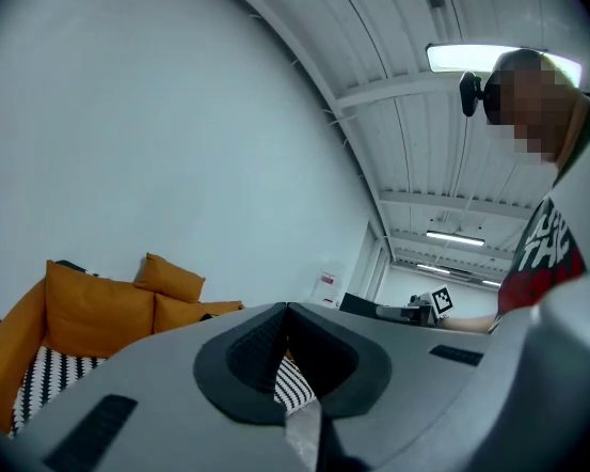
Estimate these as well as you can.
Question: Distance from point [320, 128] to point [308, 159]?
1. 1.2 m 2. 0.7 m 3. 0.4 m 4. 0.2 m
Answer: 3

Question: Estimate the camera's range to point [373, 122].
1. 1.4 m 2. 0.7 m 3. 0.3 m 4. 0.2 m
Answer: 1

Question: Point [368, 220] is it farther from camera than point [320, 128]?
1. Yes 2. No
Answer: 1

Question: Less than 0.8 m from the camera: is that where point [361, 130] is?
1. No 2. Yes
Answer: 1

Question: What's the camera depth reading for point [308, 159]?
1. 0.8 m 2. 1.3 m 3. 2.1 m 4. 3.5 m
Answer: 2

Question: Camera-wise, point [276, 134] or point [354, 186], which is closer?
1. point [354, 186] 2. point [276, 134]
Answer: 2

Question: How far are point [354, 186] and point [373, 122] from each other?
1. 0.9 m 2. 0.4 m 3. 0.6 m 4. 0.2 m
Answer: 1

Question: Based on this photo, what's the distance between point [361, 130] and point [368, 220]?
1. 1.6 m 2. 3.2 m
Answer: 1

